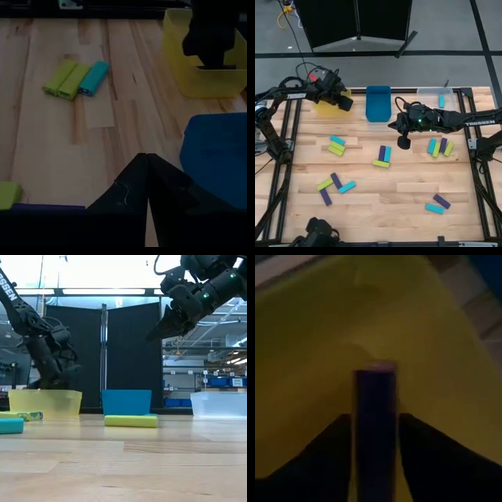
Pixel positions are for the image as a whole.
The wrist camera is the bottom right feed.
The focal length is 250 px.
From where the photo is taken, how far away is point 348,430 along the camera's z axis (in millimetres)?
86

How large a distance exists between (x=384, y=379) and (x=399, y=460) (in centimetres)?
4.3

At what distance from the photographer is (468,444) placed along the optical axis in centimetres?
14.5

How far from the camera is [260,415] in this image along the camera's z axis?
0.118 metres

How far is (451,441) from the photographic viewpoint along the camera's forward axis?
3.14 inches

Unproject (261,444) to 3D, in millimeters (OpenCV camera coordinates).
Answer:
(-57, 32, 116)

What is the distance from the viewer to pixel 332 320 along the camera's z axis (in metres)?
0.133

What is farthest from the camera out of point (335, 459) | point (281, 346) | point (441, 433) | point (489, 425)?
point (489, 425)

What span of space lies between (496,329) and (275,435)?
0.469 ft

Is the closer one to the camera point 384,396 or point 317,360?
point 384,396

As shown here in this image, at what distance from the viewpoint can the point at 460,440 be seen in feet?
0.472

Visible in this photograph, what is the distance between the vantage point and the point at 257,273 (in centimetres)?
12.7

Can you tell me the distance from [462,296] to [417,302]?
3.1 centimetres

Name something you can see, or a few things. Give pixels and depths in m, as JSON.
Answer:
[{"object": "purple block", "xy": [373, 425], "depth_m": 0.096}]

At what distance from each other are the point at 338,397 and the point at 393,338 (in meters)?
0.046

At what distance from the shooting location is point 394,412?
0.098 metres

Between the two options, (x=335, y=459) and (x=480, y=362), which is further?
(x=480, y=362)

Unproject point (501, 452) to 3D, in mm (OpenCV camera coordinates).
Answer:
(69, 42, 149)
